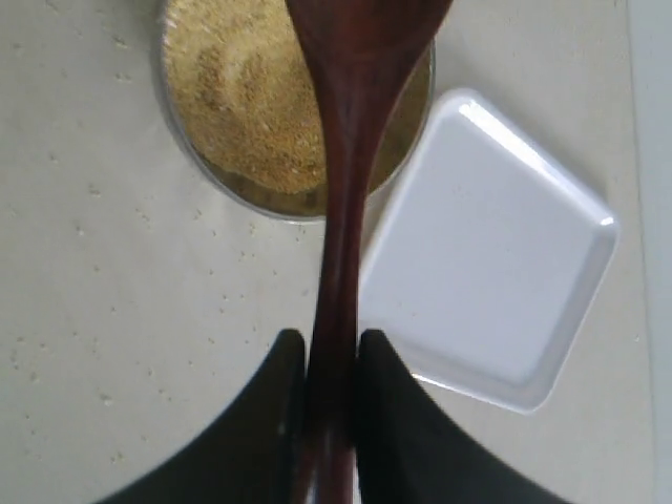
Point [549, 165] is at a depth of 41.5cm.
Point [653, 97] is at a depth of 45.5cm.
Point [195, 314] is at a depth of 29.8cm.
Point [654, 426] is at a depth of 62.5cm.
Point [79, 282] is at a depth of 26.3cm.
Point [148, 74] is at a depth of 25.9cm.
